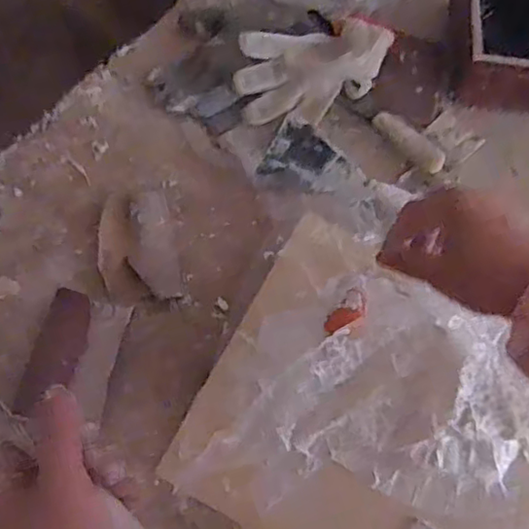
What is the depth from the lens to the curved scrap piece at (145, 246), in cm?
59.6
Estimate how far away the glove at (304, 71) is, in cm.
68.6
